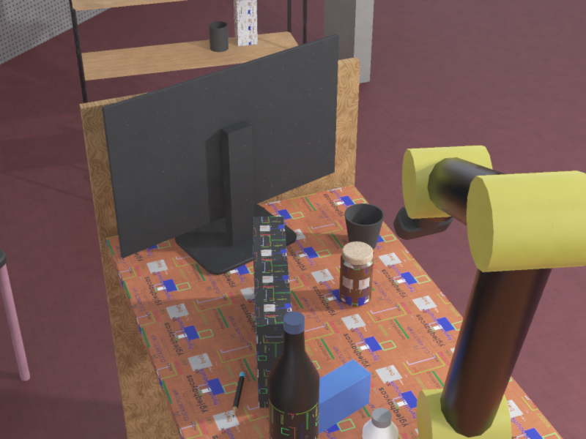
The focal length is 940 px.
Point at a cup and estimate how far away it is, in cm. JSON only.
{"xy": [364, 223], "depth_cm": 199.2}
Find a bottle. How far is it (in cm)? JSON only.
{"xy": [294, 386], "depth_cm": 136.0}
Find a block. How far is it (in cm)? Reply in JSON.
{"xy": [343, 394], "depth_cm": 154.0}
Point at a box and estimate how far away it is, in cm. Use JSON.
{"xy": [269, 295], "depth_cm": 155.0}
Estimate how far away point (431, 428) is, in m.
1.370
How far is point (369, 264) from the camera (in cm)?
176.6
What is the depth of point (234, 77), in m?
1.786
